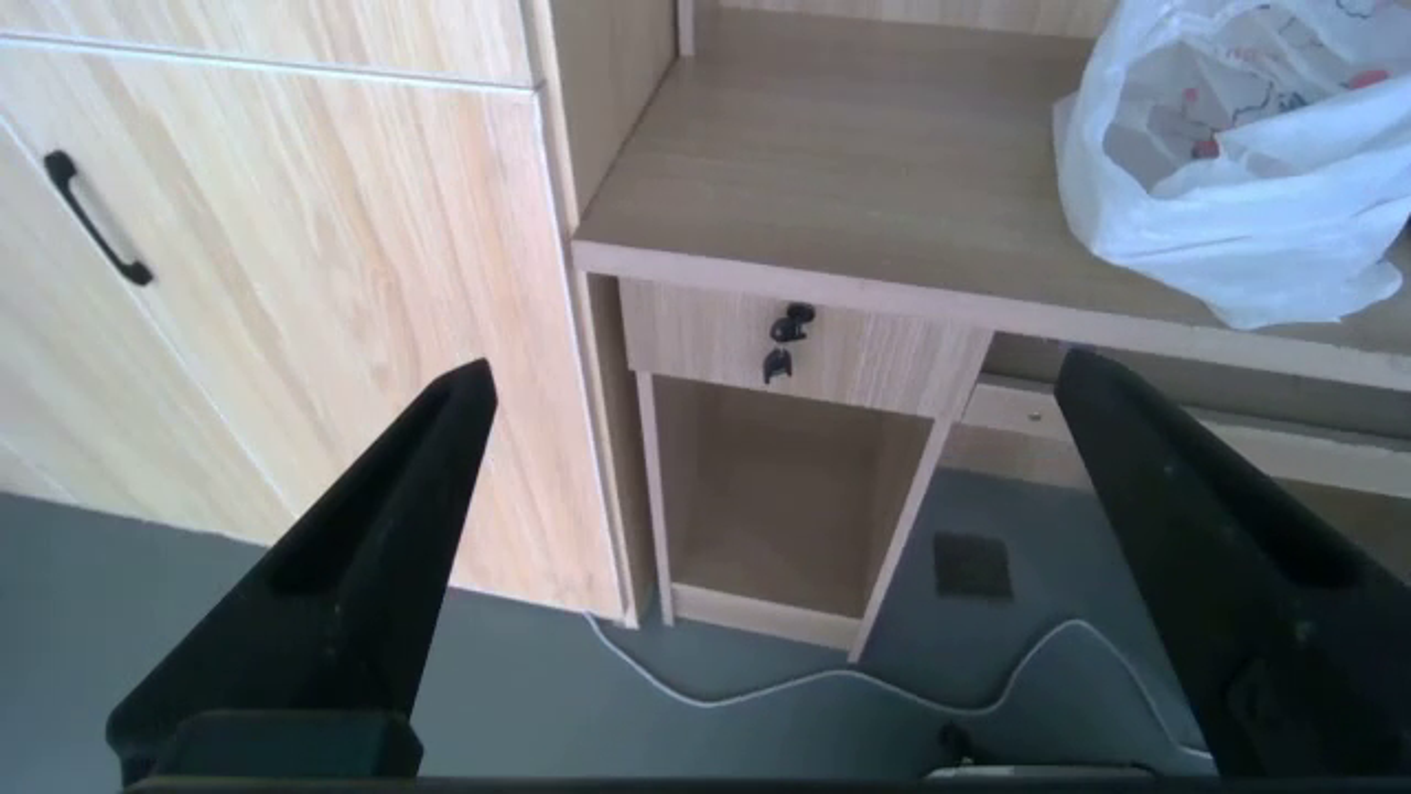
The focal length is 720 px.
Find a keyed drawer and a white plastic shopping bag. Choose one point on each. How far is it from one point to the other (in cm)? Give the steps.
Keyed drawer: pixel (878, 362), depth ~ 57.4 cm
White plastic shopping bag: pixel (1275, 177), depth ~ 44.4 cm
Offset across the image ~ 24.1 cm
Depth offset = 57.4 - 44.4 = 13.0 cm
Straight-line distance = sqrt(offset across the image**2 + depth offset**2) = sqrt(24.1**2 + 13.0**2) = 27.4 cm
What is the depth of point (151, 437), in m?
0.930
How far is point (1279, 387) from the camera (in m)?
0.537
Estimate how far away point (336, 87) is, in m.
0.475
